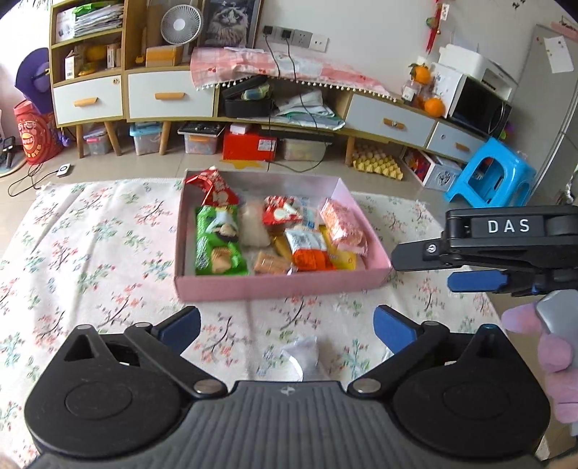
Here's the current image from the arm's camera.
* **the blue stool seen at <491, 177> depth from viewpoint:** 121.3 cm.
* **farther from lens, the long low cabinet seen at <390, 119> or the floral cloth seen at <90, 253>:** The long low cabinet.
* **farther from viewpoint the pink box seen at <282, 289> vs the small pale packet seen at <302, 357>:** The pink box.
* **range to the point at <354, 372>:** 24.8 cm.
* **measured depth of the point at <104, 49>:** 70.8 cm.
